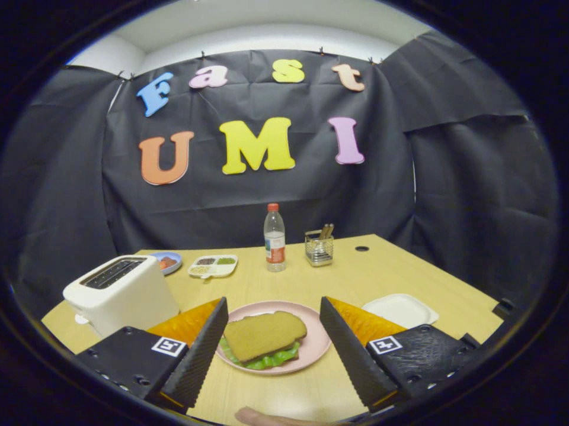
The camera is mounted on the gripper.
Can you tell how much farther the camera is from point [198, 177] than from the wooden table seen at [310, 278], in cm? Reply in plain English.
Point [198, 177] is farther by 33.8 centimetres.
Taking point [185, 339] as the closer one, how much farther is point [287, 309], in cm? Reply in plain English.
26.0 centimetres.
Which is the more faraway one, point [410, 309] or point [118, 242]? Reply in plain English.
Point [118, 242] sits farther back.
